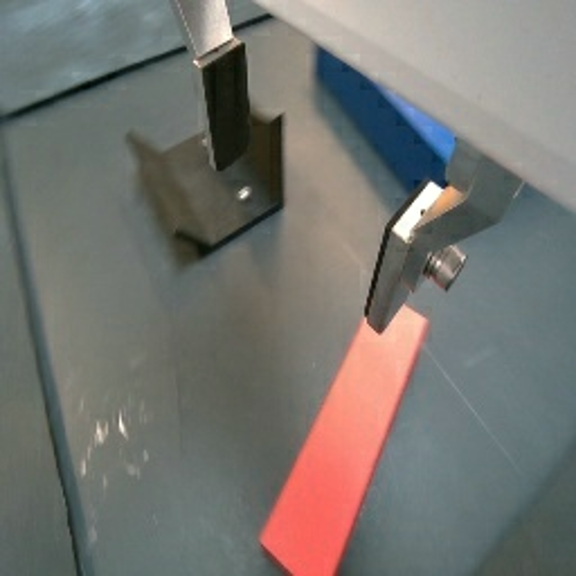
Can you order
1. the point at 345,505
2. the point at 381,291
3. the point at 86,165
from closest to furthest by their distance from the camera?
the point at 381,291
the point at 345,505
the point at 86,165

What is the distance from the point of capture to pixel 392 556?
0.20 metres

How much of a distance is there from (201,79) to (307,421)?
17.1 centimetres

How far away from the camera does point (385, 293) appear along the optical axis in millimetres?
124

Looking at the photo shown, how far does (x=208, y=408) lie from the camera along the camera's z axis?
24.6 cm

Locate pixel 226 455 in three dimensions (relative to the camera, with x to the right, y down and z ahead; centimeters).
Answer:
(-3.6, 8.3, 23.1)

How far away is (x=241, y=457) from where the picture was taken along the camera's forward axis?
0.753 ft

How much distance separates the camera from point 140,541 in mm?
208

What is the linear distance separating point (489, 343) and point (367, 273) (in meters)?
0.10

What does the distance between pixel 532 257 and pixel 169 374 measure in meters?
0.31

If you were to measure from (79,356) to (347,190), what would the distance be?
0.26 m

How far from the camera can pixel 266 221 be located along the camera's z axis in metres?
0.33

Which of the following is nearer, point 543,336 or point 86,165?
point 543,336

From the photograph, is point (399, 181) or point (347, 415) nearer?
point (347, 415)

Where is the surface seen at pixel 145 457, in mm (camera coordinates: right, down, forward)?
(-90, 84, 231)

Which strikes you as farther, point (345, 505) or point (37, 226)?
point (37, 226)

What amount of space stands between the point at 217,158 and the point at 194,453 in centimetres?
14.4

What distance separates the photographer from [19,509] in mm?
195

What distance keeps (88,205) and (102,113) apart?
0.12 m

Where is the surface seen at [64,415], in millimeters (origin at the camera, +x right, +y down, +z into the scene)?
(-153, 67, 245)

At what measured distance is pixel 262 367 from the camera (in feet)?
0.85

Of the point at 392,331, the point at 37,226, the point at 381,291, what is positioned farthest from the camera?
the point at 37,226

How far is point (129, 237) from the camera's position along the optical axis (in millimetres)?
321
